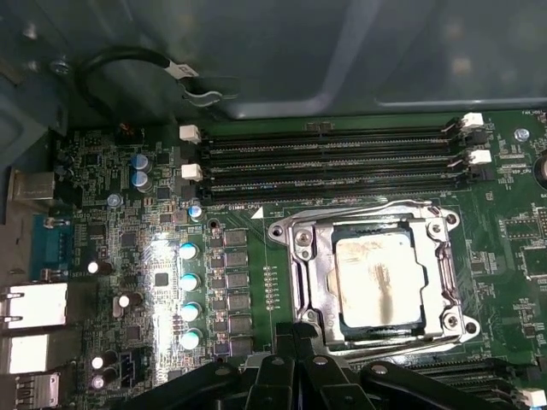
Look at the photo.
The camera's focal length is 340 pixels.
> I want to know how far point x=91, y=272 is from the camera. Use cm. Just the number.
15.5
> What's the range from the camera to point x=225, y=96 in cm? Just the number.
17.1
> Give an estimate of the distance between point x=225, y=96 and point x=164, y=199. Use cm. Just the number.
6.1
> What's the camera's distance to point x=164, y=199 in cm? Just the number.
17.5
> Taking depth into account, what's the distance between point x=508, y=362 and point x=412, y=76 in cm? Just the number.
14.4
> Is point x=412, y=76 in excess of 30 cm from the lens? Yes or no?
No.
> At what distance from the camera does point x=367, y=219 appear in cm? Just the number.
17.6
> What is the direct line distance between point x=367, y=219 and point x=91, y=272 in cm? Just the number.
13.6
